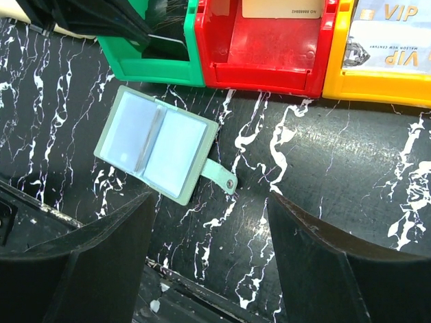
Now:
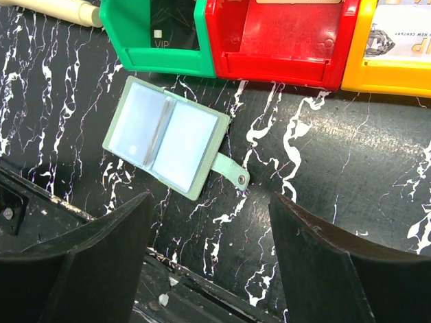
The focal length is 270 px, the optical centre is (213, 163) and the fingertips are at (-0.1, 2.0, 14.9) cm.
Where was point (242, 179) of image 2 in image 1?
[230, 183]
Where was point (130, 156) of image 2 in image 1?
[122, 163]
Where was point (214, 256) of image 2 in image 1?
[205, 260]
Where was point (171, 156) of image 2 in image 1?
[162, 163]
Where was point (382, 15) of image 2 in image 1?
[357, 29]
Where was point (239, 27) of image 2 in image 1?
[227, 40]
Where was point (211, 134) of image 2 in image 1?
[201, 140]
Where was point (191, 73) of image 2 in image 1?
[181, 82]
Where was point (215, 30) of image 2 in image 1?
[204, 42]
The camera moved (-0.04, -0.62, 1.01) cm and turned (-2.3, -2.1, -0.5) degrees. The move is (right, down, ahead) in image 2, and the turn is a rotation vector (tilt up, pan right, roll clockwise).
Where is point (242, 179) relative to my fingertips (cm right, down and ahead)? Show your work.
In image 1: (230, 183)
Lens distortion: small
Without the rotation = (230, 183) rotated by (2.3, 2.1, 0.5) degrees = (240, 172)
Disparity in y = 172 - 179 = -7 px, too small to triangulate
Depth ≈ 27.9 cm
Right of the camera = (x - centre x) · depth / focal length = (242 - 213) · 27.9 / 270 = 3.0 cm
Down from the camera = (y - centre y) · depth / focal length = (179 - 163) · 27.9 / 270 = 1.7 cm
From the fingertips = (right, down, depth) - fingertips = (3.0, 1.7, 27.9) - (-0.1, 2.0, 14.9) = (3.1, -0.3, 13.0) cm
If I closed now, would that point be between the fingertips? no
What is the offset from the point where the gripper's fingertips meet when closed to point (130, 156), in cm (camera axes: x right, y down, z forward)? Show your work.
In image 1: (122, 163)
Lens distortion: small
Without the rotation = (122, 163) rotated by (2.3, 2.1, 0.5) degrees = (133, 151)
Disparity in y = 151 - 156 = -5 px, too small to triangulate
Depth ≈ 34.1 cm
Right of the camera = (x - centre x) · depth / focal length = (130 - 213) · 34.1 / 270 = -10.5 cm
Down from the camera = (y - centre y) · depth / focal length = (156 - 163) · 34.1 / 270 = -0.9 cm
From the fingertips = (right, down, depth) - fingertips = (-10.5, -0.9, 34.1) - (-0.1, 2.0, 14.9) = (-10.4, -2.9, 19.2) cm
If I closed now, would that point be between the fingertips? no
